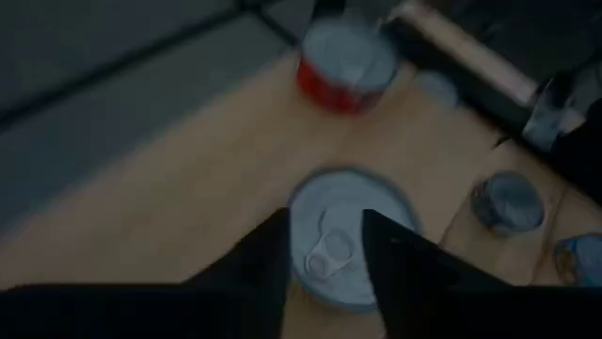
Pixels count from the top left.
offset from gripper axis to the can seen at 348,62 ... 0.03 metres to the right, then 0.05 metres up.
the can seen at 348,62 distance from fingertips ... 0.17 metres.
